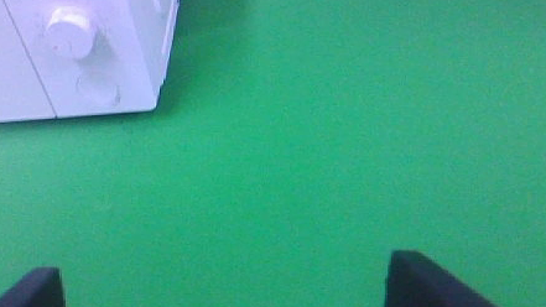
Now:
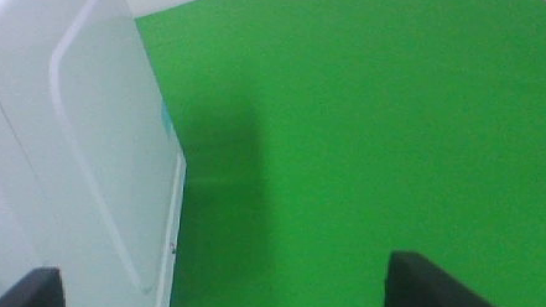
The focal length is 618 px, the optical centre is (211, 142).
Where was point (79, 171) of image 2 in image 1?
out of view
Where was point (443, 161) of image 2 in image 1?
out of view
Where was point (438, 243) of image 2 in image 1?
[363, 12]
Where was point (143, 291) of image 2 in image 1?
[159, 16]
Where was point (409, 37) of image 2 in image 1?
out of view
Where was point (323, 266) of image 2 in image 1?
[282, 20]
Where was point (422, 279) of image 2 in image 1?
on the gripper
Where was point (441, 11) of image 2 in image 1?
out of view
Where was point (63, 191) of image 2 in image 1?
out of view
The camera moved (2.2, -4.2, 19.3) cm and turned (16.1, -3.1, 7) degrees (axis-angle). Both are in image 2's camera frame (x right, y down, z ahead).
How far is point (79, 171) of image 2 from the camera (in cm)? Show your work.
Same point in image 1: out of view, so can't triangulate
Depth by eye ≈ 31.9 cm
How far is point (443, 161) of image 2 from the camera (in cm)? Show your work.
Same point in image 1: out of view, so can't triangulate
Depth by eye ≈ 48.5 cm
